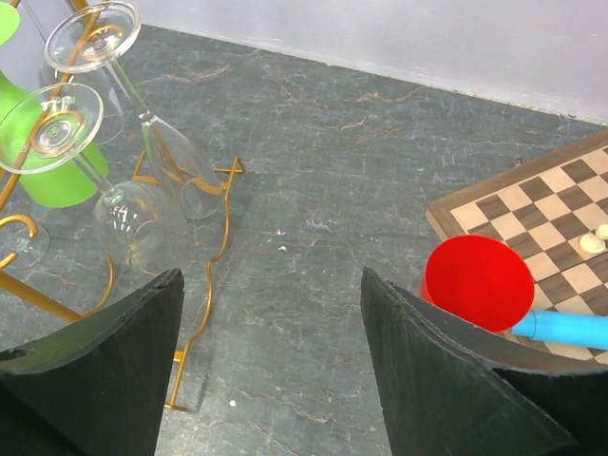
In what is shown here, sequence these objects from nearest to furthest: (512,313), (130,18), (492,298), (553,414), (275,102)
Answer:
(553,414)
(130,18)
(512,313)
(492,298)
(275,102)

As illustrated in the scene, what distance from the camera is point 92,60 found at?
25.8 centimetres

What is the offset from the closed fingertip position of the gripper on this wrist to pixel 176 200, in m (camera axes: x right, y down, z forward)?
(-0.098, -0.041, 0.196)

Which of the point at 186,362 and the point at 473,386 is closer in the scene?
the point at 473,386

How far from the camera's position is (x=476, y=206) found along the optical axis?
53.3 cm

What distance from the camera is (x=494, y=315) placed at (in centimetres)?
34.6

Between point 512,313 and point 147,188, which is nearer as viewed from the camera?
point 147,188

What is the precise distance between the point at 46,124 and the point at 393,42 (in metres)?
0.561

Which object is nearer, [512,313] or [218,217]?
[512,313]

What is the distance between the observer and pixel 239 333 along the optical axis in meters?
0.504

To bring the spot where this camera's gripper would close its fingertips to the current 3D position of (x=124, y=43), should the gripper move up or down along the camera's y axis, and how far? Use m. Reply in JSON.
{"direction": "up", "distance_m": 0.138}

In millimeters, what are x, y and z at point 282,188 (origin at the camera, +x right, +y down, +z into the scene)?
(-32, -58, 603)

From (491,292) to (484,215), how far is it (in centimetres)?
18.7

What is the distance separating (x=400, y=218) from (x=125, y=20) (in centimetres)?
40.4

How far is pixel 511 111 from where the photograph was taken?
632 millimetres

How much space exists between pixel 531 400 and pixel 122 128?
754mm

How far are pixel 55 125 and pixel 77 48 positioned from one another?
0.070 metres

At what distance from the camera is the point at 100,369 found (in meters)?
0.076

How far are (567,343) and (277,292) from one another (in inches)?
12.51

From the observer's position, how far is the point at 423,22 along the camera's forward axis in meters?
0.610

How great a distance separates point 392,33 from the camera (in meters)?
0.644

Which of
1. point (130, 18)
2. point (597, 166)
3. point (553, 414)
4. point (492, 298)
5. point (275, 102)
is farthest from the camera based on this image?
point (275, 102)

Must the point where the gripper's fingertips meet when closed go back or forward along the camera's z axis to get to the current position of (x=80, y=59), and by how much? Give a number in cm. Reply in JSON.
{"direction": "forward", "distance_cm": 11.3}

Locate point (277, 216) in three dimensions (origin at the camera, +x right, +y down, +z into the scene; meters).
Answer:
(-0.038, -0.017, 0.581)

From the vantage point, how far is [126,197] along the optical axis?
1.000ft

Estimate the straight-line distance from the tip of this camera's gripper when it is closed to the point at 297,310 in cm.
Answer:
37.3

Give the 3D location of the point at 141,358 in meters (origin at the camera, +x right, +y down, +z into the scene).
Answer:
(-0.041, 0.033, 0.099)
